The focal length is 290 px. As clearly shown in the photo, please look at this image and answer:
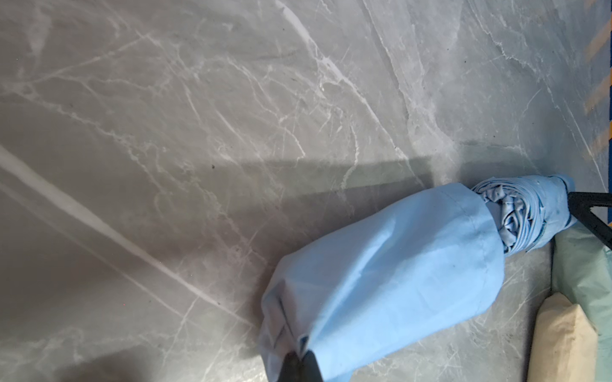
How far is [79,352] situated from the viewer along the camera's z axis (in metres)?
0.103

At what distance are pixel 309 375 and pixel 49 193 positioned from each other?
105 mm

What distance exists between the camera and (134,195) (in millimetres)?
114

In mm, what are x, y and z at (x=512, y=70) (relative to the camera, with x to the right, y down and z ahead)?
(198, -108, 284)

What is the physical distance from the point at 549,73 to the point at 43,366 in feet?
1.538

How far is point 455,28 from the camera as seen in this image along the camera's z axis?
23.2cm

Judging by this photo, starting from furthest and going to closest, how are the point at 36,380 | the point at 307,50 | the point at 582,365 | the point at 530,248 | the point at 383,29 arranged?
the point at 582,365, the point at 530,248, the point at 383,29, the point at 307,50, the point at 36,380

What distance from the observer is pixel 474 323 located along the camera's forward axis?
25.1 cm

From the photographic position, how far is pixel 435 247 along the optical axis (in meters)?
0.145

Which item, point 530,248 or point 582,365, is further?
point 582,365

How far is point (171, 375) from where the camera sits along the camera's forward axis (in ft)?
0.392

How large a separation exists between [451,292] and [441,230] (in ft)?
0.097

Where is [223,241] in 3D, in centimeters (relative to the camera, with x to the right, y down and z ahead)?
(-3.9, 2.2, 13.3)

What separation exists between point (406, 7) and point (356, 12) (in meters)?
0.048

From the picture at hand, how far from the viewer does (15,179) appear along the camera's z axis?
0.312 feet

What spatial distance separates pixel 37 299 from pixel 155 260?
0.038 m

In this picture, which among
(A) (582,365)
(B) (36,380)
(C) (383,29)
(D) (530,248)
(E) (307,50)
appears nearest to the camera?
(B) (36,380)

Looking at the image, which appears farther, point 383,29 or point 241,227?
point 383,29

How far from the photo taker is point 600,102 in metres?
0.432

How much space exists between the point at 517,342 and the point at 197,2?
0.393 meters

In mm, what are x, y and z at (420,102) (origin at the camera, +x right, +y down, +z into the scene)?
(82, -59, 210)

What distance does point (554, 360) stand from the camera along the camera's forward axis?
0.929 ft
